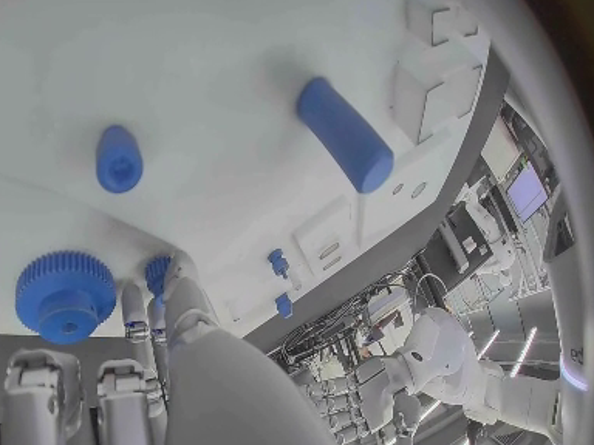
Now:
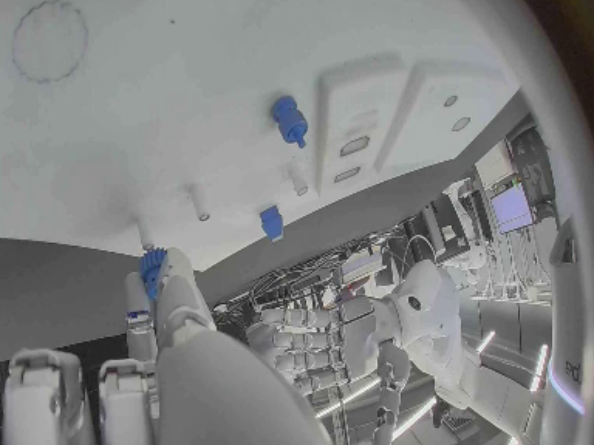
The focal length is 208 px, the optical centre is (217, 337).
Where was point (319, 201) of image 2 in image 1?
[319, 278]
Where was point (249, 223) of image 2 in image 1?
[268, 305]
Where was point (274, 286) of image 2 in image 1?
[303, 339]
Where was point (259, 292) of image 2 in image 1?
[290, 346]
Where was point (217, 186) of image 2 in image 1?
[240, 295]
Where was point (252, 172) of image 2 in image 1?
[262, 282]
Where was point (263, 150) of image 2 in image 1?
[266, 271]
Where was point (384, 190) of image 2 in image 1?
[378, 247]
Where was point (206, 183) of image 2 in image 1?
[233, 295]
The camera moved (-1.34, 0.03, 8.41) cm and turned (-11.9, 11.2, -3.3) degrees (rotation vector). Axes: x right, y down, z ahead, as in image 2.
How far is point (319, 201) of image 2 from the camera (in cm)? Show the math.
In image 1: (319, 278)
Lens distortion: too large to triangulate
Depth ~ 19.1 cm
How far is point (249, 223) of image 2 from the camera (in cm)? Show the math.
In image 1: (268, 305)
Lens distortion: too large to triangulate
Depth ~ 19.8 cm
